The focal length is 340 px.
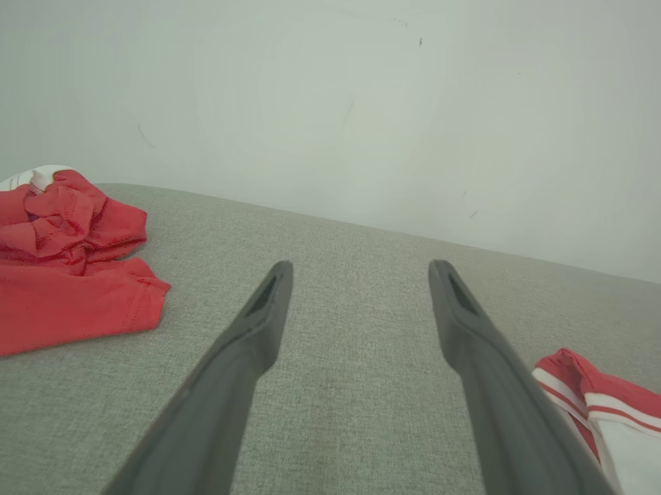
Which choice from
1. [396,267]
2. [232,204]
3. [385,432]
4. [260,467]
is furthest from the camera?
[232,204]

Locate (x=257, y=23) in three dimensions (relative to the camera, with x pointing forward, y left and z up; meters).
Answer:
(0.496, 0.106, 0.327)

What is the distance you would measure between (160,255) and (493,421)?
1.027ft

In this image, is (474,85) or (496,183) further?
(496,183)

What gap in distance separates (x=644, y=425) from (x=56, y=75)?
819 millimetres

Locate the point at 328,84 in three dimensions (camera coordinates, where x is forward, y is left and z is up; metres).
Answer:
(0.528, 0.003, 0.256)

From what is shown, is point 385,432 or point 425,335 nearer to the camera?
point 385,432

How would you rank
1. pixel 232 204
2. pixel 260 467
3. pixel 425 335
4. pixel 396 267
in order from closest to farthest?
pixel 260 467
pixel 425 335
pixel 396 267
pixel 232 204

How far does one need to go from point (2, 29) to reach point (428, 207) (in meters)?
0.730

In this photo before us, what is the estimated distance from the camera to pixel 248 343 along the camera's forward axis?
0.255 feet

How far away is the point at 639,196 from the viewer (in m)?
0.584

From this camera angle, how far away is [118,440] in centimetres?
17.3

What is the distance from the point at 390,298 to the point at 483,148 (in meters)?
0.399

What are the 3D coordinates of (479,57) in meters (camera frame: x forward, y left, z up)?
(0.501, -0.232, 0.297)

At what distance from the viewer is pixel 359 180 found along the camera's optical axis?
0.593 metres

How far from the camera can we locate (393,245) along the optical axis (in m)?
0.416

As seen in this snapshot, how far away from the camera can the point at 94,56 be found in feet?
1.709

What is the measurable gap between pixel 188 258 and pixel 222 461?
276mm

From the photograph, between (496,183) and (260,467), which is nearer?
(260,467)

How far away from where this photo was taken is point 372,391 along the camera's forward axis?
21.6cm

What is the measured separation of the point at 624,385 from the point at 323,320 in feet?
0.742

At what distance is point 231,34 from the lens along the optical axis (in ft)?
1.652

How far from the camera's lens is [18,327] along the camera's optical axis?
0.206 metres
